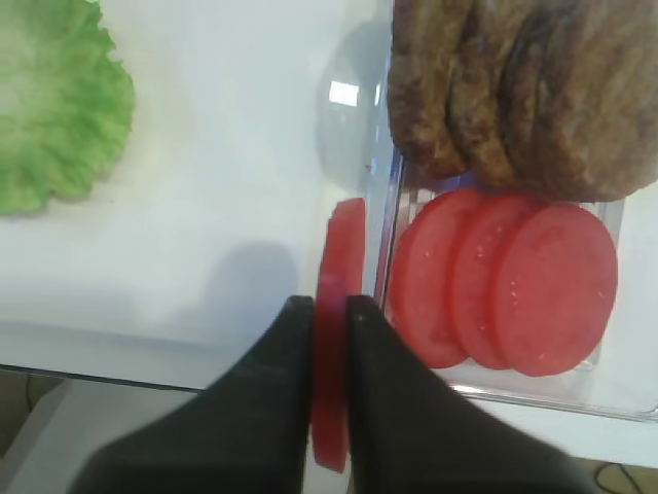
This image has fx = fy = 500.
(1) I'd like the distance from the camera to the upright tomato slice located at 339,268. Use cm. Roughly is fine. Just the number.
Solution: 12
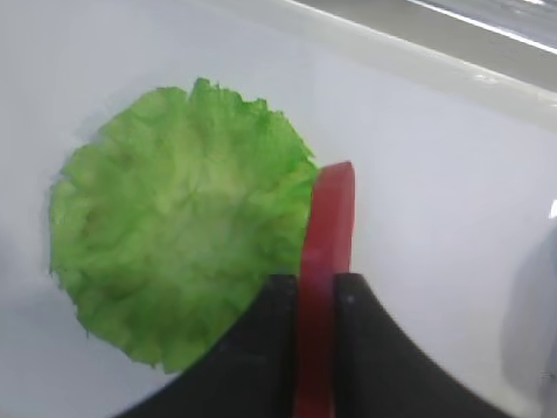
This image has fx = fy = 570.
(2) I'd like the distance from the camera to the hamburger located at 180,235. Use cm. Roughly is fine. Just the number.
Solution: 24
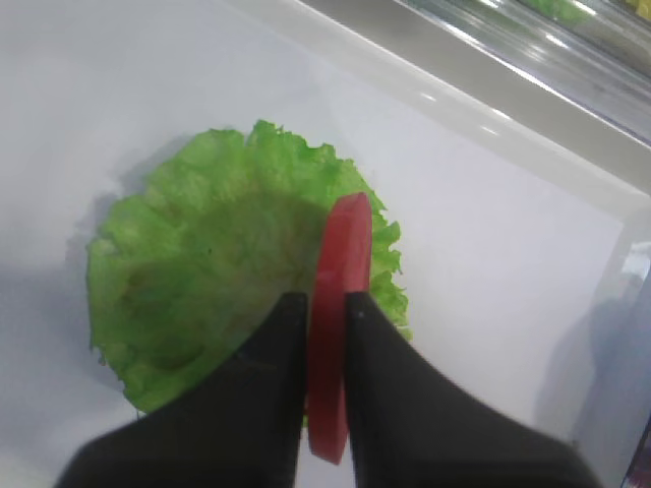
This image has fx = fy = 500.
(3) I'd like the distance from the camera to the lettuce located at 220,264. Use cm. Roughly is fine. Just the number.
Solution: 18
